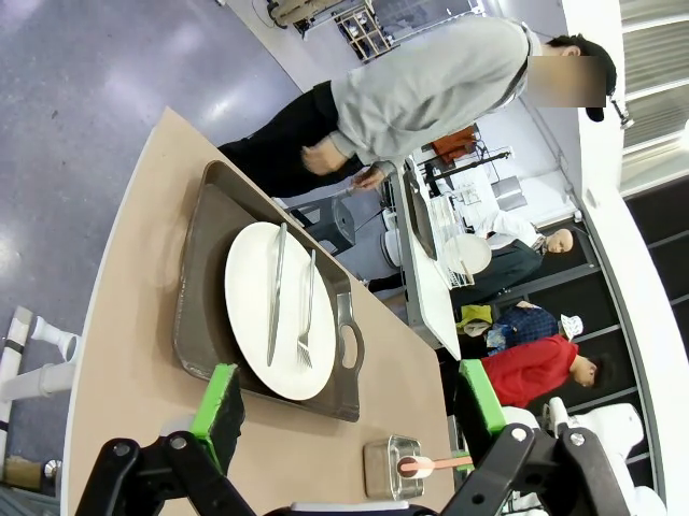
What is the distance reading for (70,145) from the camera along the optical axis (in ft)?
3.576

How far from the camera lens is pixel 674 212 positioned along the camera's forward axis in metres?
3.382

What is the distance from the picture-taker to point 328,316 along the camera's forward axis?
647 millimetres

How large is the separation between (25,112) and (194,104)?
972 millimetres

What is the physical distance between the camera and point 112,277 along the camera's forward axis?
1.073 feet

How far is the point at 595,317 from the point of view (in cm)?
378.9

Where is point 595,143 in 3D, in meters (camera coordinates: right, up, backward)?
(2.519, 1.207, -3.214)

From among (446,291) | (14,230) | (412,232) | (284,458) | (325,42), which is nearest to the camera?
(284,458)

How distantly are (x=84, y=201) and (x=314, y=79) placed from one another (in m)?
2.760

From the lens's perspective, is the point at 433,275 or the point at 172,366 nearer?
the point at 172,366

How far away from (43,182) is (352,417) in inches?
45.86

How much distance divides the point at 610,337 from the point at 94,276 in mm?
4582

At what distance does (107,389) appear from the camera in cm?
28.4

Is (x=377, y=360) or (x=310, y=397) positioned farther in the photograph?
(x=377, y=360)

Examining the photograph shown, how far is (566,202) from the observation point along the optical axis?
4085mm

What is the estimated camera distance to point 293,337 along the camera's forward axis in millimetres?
551

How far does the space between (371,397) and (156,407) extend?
0.503 meters

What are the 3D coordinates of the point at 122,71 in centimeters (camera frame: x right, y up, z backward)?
(-97.0, 84.5, -137.4)

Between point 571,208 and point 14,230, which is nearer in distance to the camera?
point 14,230

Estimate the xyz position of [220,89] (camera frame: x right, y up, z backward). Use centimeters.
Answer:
(-71.8, 101.5, -204.3)

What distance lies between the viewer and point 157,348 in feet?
1.149

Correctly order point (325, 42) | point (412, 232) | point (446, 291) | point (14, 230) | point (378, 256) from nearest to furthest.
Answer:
point (14, 230) → point (412, 232) → point (446, 291) → point (378, 256) → point (325, 42)

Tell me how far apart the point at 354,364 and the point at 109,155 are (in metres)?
1.223
